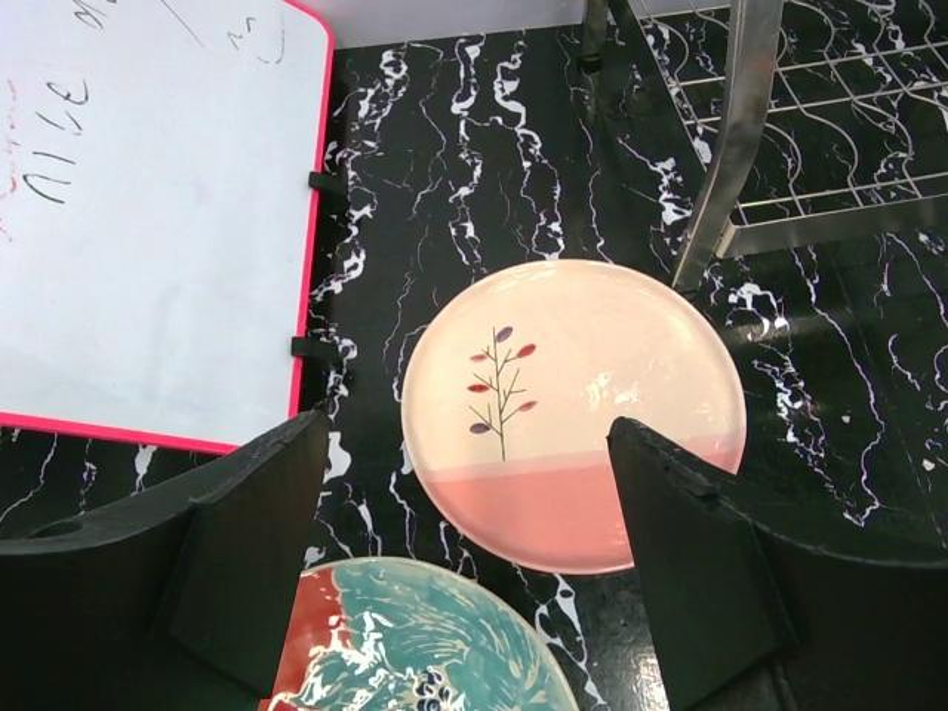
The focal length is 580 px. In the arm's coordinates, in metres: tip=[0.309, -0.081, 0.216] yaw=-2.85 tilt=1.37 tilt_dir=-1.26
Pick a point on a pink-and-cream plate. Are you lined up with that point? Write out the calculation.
Pink-and-cream plate: at (548, 351)
Spot straight below the gripper: (500, 567)
Error right in the picture ≈ 0.033 m
Error up in the picture ≈ 0.135 m
Picture right, in the arm's axes = (cos(yaw), sin(yaw)) = (cos(-2.85), sin(-2.85)) = (-0.958, -0.287)
Picture up, in the arm's axes = (-sin(yaw), cos(yaw)) = (0.287, -0.958)
Move = error right · picture right + error up · picture up = 0.033 · (-0.958, -0.287) + 0.135 · (0.287, -0.958) = (0.007, -0.139) m
Target = tip + move = (0.309, -0.081) + (0.007, -0.139) = (0.316, -0.220) m
Distance to move = √(0.007² + (-0.139)²) = 0.139 m
Lined up (within 0.02 m)? 0.139 ≥ 0.02, so no
